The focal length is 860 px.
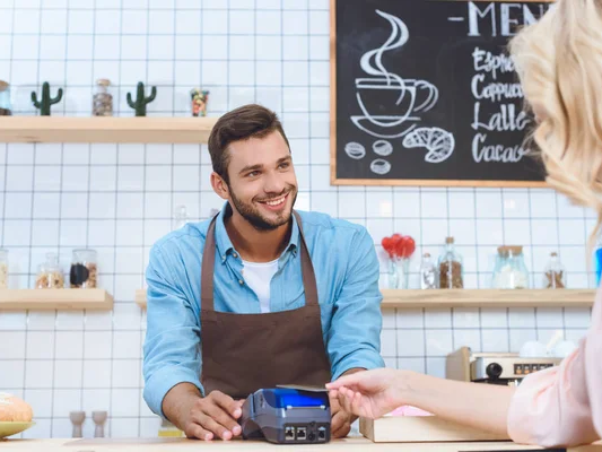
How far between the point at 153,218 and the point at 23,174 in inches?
23.8

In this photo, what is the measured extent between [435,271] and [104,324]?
1434mm

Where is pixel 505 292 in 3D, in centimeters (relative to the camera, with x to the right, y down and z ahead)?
(84, 27, 351)

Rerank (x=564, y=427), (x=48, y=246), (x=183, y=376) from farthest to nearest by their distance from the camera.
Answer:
(x=48, y=246) > (x=183, y=376) > (x=564, y=427)

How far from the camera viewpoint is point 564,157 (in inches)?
39.9

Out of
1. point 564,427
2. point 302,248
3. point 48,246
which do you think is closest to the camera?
point 564,427

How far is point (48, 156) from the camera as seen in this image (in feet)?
12.3

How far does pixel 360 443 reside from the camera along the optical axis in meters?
1.35

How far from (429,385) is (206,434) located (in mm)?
439

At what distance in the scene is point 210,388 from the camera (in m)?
2.28

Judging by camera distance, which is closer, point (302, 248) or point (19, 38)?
point (302, 248)

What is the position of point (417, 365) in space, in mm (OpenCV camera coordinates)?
(502, 602, 3697)

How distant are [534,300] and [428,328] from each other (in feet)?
1.57

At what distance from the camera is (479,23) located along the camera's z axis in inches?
155

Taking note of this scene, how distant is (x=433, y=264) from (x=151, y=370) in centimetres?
196

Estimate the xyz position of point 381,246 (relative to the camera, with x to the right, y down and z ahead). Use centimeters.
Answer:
(35, 9, 376)

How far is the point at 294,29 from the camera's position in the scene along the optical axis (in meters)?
3.92

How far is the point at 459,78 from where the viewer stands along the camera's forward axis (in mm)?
3891

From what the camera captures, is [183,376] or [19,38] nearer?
[183,376]

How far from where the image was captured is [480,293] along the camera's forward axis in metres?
3.50

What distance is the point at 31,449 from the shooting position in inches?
50.3

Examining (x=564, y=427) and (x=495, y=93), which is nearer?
(x=564, y=427)

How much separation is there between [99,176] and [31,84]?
0.53m
